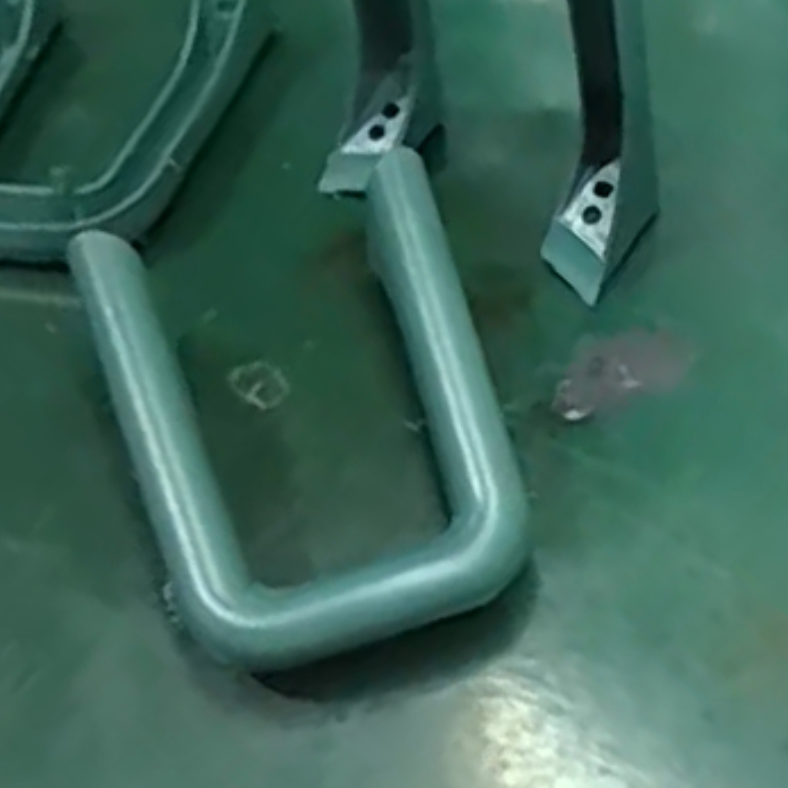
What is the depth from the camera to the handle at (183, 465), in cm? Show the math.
Edges: (112, 234), (245, 670)
True span parallel to the image plane ≈ 14.5 cm
Span in the image = sqrt((245 - 112)^2 + (670 - 234)^2) = 456 px
Focal length ≈ 1320 px
Depth = focal length * true span / span in the image = 1320 * 14.5 / 456 = 42.0 cm
